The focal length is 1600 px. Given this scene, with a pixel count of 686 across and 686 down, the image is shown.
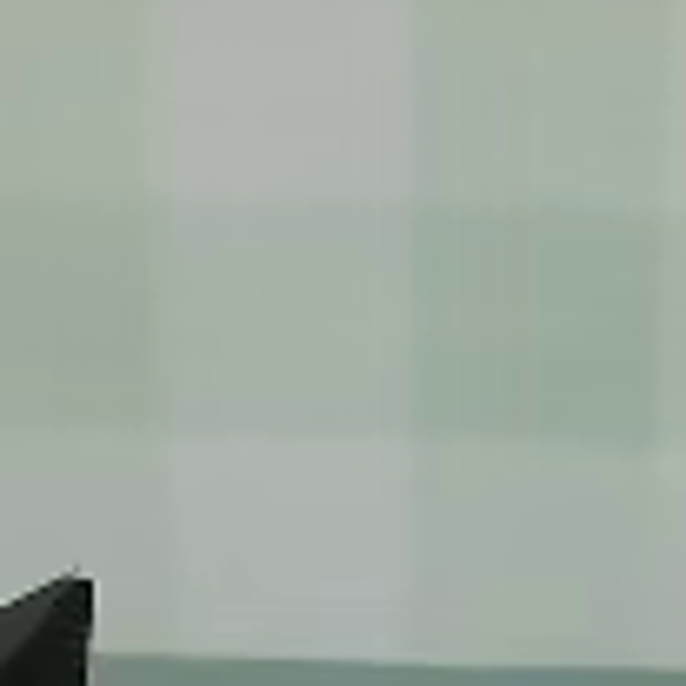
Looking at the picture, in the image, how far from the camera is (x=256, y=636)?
26.9 cm

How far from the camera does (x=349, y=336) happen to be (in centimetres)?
25.7

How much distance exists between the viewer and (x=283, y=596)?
267 millimetres

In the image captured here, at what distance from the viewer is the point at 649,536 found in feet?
0.854

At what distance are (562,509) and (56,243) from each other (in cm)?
9.2

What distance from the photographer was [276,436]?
26.2 centimetres

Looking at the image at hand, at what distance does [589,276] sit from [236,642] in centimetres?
8.5

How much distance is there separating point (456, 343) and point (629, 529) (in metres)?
0.042

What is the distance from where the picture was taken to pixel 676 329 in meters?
0.252

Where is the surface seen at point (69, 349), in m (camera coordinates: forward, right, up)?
(0.262, -0.044, -0.001)

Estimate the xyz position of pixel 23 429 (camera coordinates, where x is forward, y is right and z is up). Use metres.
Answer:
(0.266, -0.052, -0.014)

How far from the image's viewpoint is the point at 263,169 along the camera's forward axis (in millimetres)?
253

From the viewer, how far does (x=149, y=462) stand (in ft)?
0.868

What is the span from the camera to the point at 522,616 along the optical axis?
0.265 m

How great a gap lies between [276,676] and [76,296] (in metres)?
0.072

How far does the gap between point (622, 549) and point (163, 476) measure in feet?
0.251

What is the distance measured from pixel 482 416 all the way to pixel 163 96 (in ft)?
0.235

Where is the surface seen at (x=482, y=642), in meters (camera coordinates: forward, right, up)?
(0.267, 0.023, -0.050)
